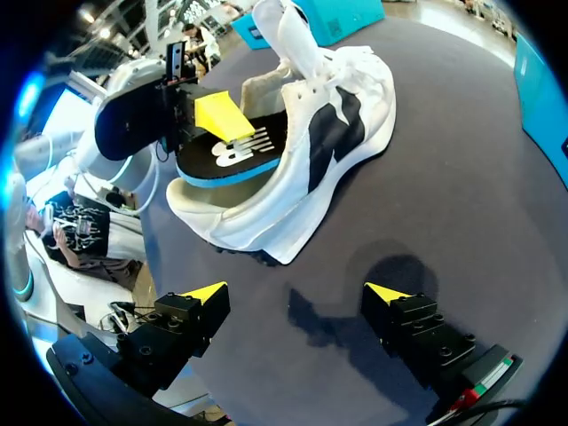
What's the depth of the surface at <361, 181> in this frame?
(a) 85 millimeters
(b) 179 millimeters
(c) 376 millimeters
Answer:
(b)
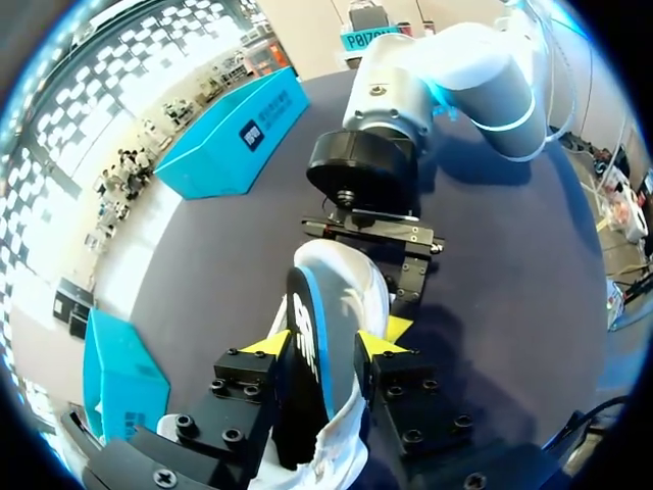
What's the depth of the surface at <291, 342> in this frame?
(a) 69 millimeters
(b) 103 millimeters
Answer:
(b)
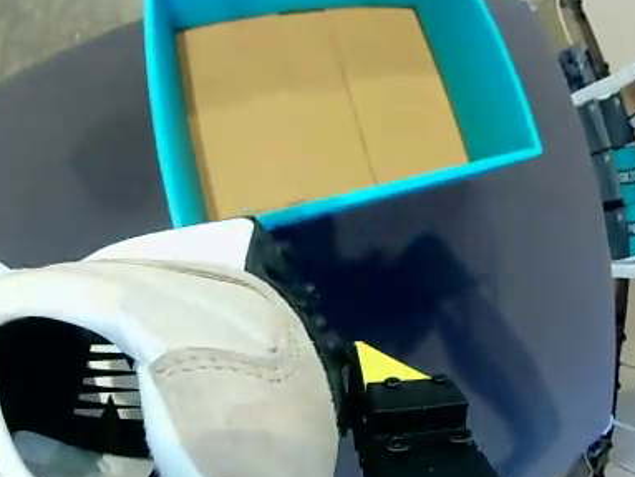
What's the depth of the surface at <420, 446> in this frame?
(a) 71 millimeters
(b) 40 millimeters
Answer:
(a)
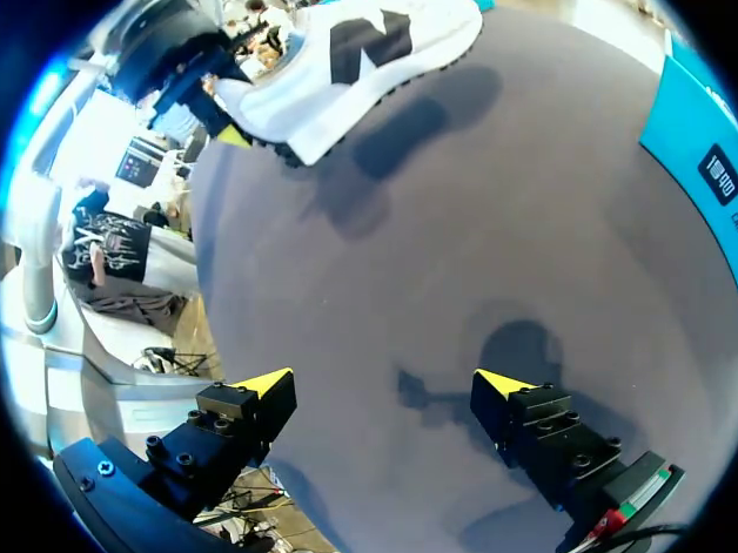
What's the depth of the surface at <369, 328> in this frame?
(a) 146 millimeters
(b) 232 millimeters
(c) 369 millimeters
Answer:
(b)
